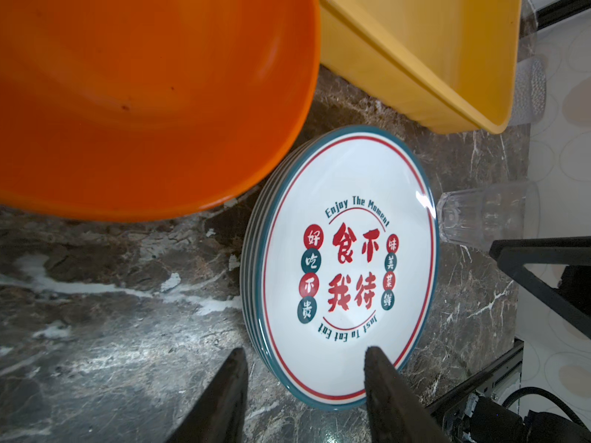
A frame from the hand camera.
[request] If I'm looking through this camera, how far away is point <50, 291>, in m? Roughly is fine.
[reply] The depth of point <50, 291> is 0.13 meters.
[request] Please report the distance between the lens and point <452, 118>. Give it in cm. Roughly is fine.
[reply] The estimated depth of point <452, 118> from the camera is 24 centimeters.
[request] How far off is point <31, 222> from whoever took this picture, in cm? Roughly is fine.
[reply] The distance from the camera to point <31, 222> is 12 centimeters.
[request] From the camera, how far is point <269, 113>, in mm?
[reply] The distance between the lens and point <269, 113> is 91 millimeters.
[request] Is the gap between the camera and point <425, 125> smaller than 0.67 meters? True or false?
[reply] True.
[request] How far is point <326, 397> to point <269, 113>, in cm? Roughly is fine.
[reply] A straight line from point <326, 397> to point <269, 113> would be 18 centimeters long.
